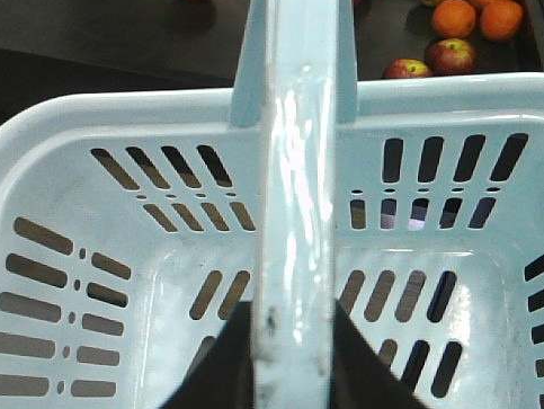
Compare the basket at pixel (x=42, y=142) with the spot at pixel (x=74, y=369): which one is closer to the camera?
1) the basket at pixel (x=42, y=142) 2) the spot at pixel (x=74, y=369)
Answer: 1
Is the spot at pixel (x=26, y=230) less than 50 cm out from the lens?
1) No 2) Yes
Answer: 2
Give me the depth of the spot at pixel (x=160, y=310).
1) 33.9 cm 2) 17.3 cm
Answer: 1
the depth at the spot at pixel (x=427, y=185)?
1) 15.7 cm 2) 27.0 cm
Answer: 2
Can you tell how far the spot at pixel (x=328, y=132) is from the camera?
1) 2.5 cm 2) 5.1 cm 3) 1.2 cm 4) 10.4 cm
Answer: 4
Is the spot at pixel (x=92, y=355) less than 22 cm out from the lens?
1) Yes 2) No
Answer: 2
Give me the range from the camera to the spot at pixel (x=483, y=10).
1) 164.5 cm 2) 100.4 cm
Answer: 2
